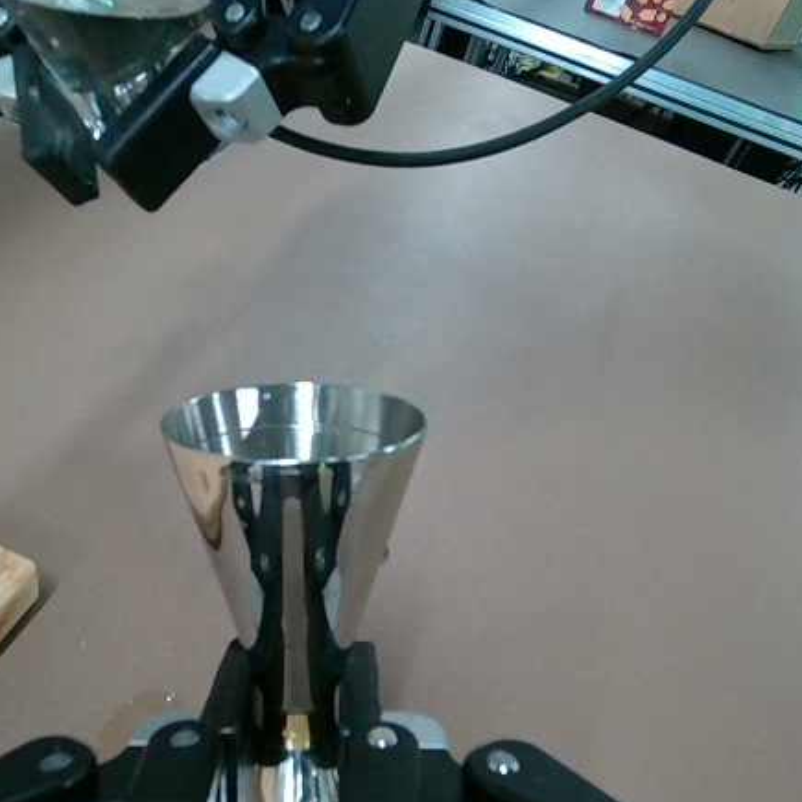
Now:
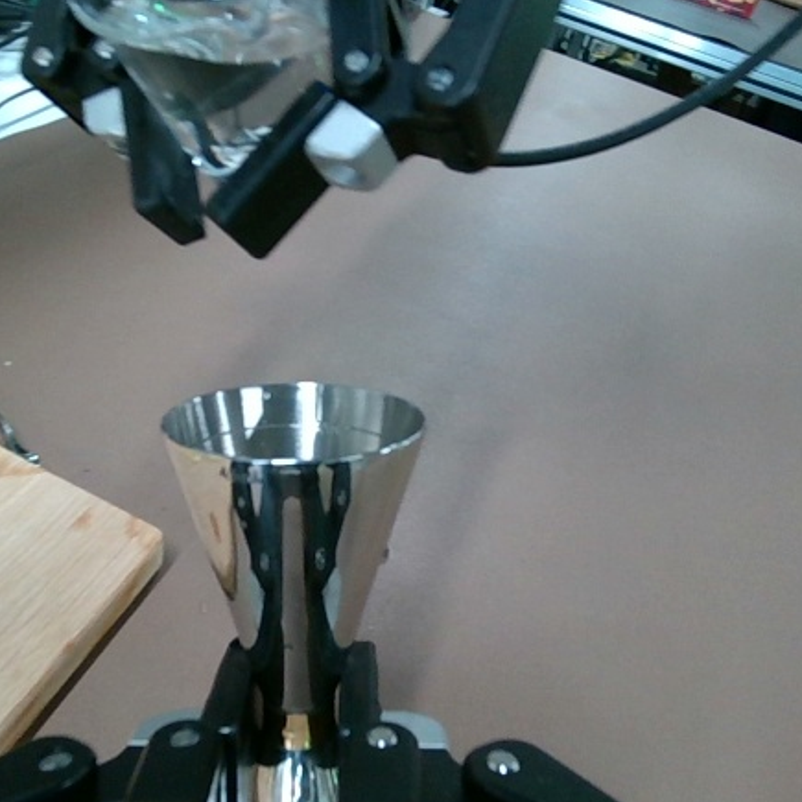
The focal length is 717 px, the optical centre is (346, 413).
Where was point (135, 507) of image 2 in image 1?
[10, 539]
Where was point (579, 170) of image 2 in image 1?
[492, 182]
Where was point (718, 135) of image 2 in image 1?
[627, 148]
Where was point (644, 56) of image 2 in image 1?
[566, 70]
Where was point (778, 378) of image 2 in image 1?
[676, 386]
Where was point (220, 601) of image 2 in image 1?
[99, 634]
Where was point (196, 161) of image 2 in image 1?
moved
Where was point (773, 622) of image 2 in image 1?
[661, 628]
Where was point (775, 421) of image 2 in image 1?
[671, 428]
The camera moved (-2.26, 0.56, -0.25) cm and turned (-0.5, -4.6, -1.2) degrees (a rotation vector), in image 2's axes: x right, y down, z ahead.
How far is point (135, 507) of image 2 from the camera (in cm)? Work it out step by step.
Match in image 1: (10, 539)
Lens distortion: small
Corrected for the turn = (10, 539) rotated by (0.5, 4.6, 1.2) degrees = (76, 522)
Parallax in x = 76 − 135 = -59 px
Pixels from centre = 76 − 346 = -270 px
Depth = (focal length × move right − pixels from centre × move ahead) ÷ parallax = (717 × (-2.26) − (-270) × (-0.25)) ÷ (-59) = (-1620.42 − 67.5) ÷ (-59) = -1687.92 ÷ (-59) = 28.6 cm
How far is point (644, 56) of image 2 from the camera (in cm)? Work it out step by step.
Match in image 1: (566, 70)
Lens distortion: small
Corrected for the turn = (566, 70) rotated by (0.5, 4.6, 1.2) degrees = (639, 58)
Parallax in x = 639 − 644 = -5 px, too small to triangulate
Depth ≈ 152.6 cm
